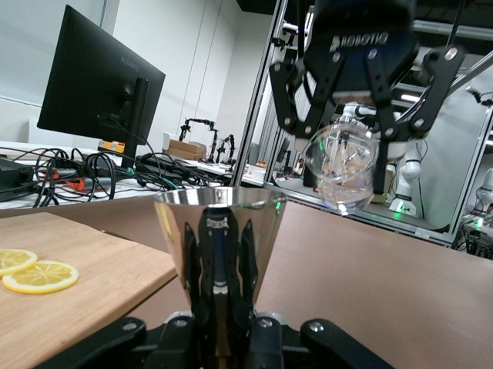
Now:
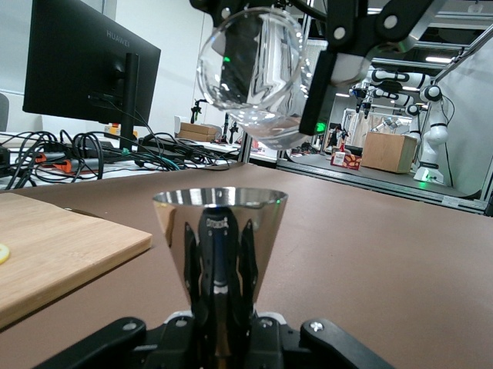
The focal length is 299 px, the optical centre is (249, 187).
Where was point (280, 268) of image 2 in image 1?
[292, 294]
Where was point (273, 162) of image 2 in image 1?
[260, 186]
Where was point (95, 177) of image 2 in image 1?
[107, 197]
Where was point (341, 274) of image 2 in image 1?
[343, 301]
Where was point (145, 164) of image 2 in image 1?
[147, 184]
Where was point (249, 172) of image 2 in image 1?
hidden
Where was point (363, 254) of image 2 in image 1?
[358, 283]
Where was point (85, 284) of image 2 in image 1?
[140, 303]
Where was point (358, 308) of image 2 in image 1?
[362, 331]
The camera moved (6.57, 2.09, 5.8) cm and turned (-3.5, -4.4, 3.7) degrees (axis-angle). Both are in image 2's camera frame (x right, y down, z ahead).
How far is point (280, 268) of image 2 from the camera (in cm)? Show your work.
Same point in image 1: (292, 294)
Lens distortion: small
Without the rotation = (292, 294) rotated by (3.5, 4.4, -3.7) degrees = (321, 272)
Disparity in x = 321 - 280 = 41 px
Pixels from centre = 321 - 249 = 72 px
Depth = (focal length * move right - pixels from centre * move ahead) / disparity = (299 * 6.57 - 72 * 5.8) / 41 = (1964.43 - 417.6) / 41 = 1546.83 / 41 = 37.7 cm
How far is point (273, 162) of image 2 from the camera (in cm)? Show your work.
Same point in image 1: (260, 186)
Lens distortion: small
Without the rotation = (260, 186) rotated by (3.5, 4.4, -3.7) degrees = (282, 166)
Disparity in x = 282 - 273 = 9 px, too small to triangulate
Depth by eye ~ 184.5 cm
